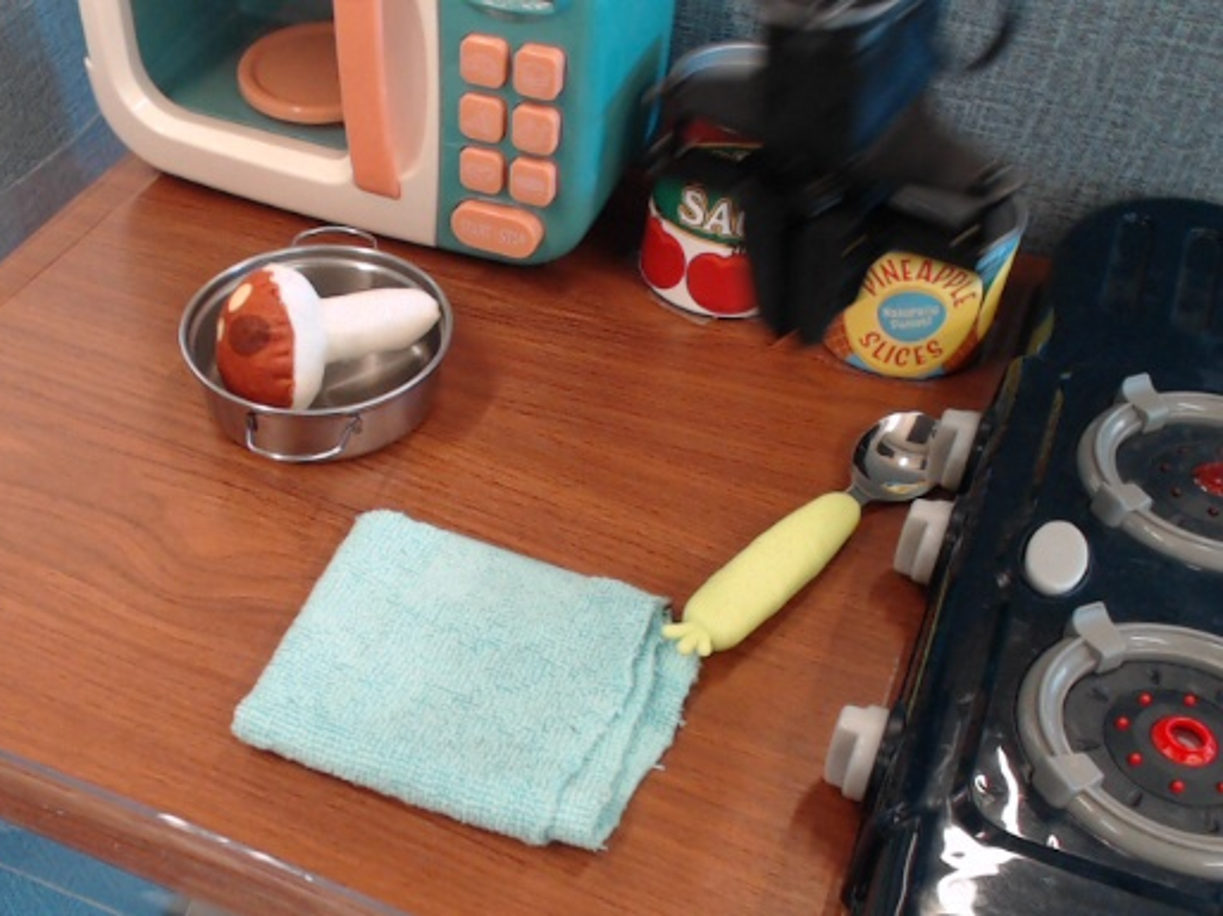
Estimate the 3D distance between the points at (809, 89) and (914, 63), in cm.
3.3
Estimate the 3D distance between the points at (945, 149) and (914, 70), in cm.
2.3
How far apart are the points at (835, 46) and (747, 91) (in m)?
0.054
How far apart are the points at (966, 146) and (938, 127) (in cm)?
1.1
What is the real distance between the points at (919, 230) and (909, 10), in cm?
6.0
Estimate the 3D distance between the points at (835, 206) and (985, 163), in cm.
4.1
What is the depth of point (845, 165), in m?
0.375
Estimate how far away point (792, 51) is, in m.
0.361
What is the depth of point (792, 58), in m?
0.362
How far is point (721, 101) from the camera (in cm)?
40.3
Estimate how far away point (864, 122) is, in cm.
36.6
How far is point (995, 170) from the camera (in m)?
0.367
